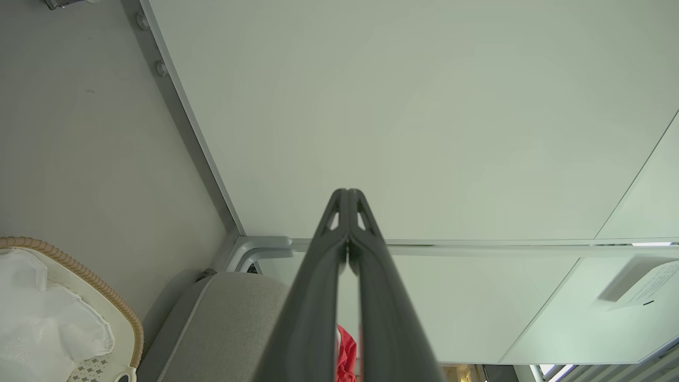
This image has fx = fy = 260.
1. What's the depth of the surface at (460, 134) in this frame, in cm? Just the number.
58.7
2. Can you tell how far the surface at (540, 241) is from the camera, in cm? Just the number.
77.4
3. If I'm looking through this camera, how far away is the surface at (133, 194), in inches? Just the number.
20.1
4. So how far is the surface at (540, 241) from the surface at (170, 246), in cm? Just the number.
102.8
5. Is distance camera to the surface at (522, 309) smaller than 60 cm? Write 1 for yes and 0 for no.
0
